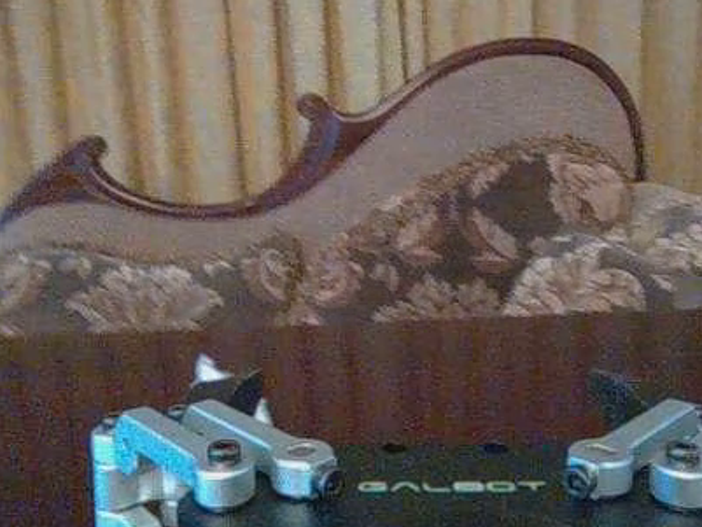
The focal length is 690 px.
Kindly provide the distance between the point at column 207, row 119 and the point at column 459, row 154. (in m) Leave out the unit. 0.972
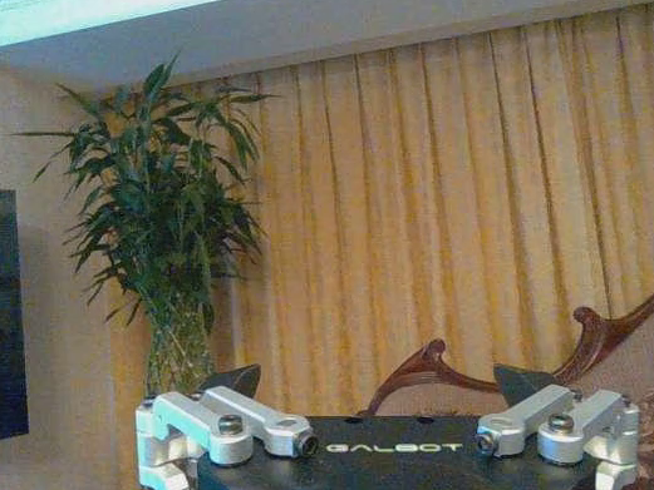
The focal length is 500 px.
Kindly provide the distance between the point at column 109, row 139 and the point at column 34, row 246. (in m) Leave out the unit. 0.788
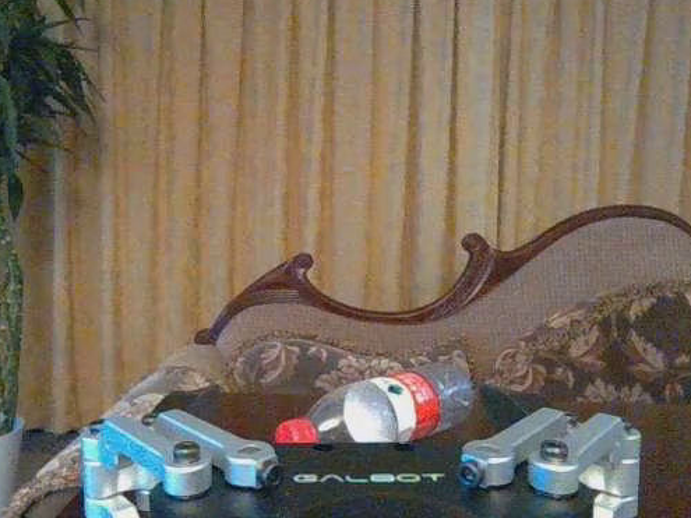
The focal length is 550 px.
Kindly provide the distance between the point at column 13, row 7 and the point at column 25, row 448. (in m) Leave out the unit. 1.689
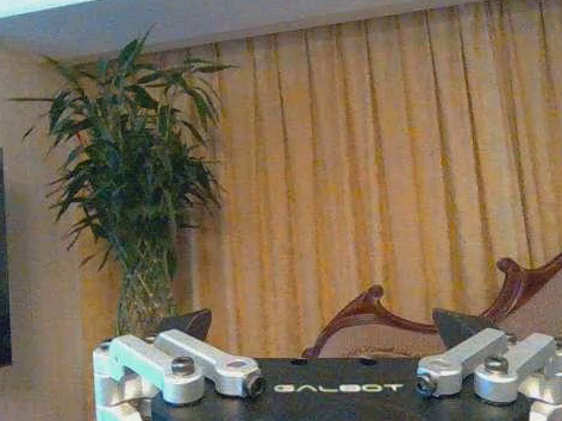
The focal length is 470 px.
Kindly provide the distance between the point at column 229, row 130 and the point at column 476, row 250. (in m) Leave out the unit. 1.540
